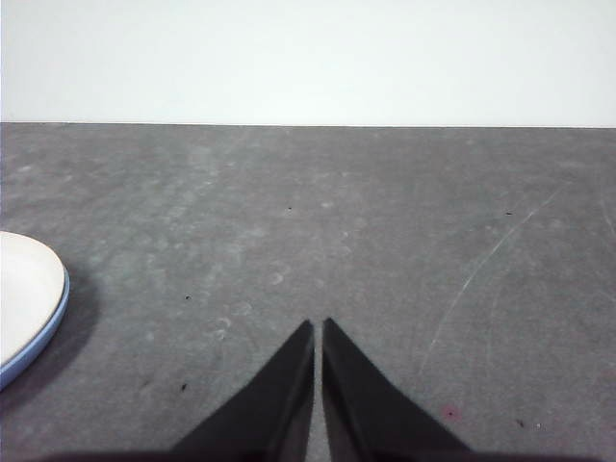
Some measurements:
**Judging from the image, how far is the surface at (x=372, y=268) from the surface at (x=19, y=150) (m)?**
0.57 m

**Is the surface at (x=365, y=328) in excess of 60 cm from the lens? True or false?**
false

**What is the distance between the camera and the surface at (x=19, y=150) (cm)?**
64 cm

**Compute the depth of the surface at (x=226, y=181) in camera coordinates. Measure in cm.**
53 cm

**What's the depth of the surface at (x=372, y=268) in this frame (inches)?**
15 in

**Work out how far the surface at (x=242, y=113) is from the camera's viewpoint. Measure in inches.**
28 in

